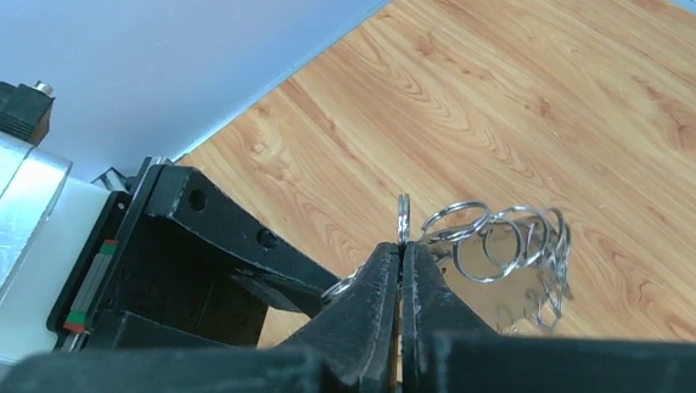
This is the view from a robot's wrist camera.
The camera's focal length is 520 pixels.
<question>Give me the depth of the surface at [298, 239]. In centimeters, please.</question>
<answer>62.9 cm</answer>
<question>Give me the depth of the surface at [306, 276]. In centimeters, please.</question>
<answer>20.6 cm</answer>
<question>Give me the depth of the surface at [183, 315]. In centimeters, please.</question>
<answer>19.6 cm</answer>
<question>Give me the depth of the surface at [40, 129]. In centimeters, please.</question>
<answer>14.1 cm</answer>
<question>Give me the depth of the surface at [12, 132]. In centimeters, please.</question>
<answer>13.6 cm</answer>
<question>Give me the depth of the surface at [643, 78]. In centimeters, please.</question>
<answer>60.9 cm</answer>
